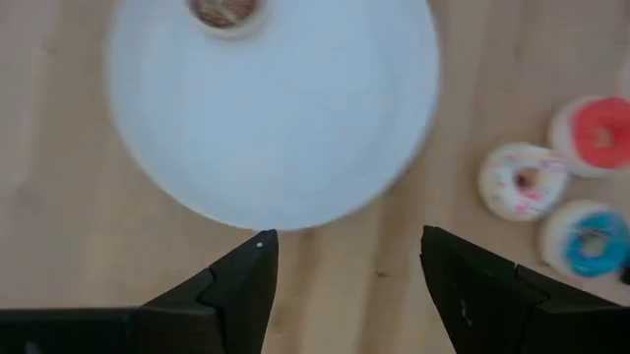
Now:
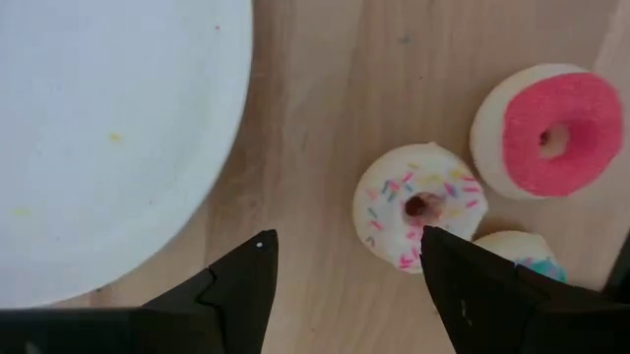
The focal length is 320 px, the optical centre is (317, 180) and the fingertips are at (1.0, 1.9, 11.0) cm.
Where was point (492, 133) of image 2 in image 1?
[562, 132]
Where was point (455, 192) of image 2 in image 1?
[546, 164]
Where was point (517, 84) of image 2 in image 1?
[571, 105]
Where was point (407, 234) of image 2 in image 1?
[519, 191]
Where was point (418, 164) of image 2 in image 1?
[521, 149]
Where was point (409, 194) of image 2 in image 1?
[519, 164]
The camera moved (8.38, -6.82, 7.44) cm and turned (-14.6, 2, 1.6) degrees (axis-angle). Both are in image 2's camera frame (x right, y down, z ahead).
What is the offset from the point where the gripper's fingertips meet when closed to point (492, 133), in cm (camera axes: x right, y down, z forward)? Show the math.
Same point in image 1: (562, 132)
Lens distortion: small
Corrected for the turn = (562, 132) rotated by (14.6, -2, -1.6) degrees = (560, 39)
Parallax in y = 39 − 133 = -94 px
Pixels from centre = 39 − 180 = -141 px
Depth = (focal length × move down − pixels from centre × move ahead) / parallax = (320 × (-6.82) − (-141) × 7.44) / (-94) = (-2182.4 − (-1049.04)) / (-94) = -1133.36 / (-94) = 12.1 cm
Right of the camera = (x − centre x) × depth / focal length = (492 − 317) × 12.1 / 320 = 6.6 cm
Down from the camera = (y − centre y) × depth / focal length = (133 − 180) × 12.1 / 320 = -1.8 cm
Offset = (right, down, depth) − fingertips = (6.6, -1.8, 12.1) − (1.0, 1.9, 11.0) = (5.6, -3.7, 1.1) cm
Between the fingers? no
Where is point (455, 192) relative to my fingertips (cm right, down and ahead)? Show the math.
Same point in image 1: (546, 164)
Lens distortion: small
Corrected for the turn = (546, 164) rotated by (14.6, -2, -1.6) degrees = (538, 74)
Parallax in y = 74 − 192 = -118 px
Pixels from centre = 74 − 180 = -106 px
Depth = (focal length × move down − pixels from centre × move ahead) / parallax = (320 × (-6.82) − (-106) × 7.44) / (-118) = (-2182.4 − (-788.64)) / (-118) = -1393.76 / (-118) = 11.8 cm
Right of the camera = (x − centre x) × depth / focal length = (455 − 317) × 11.8 / 320 = 5.1 cm
Down from the camera = (y − centre y) × depth / focal length = (192 − 180) × 11.8 / 320 = 0.4 cm
Offset = (right, down, depth) − fingertips = (5.1, 0.4, 11.8) − (1.0, 1.9, 11.0) = (4.1, -1.5, 0.8) cm
Between the fingers? maybe
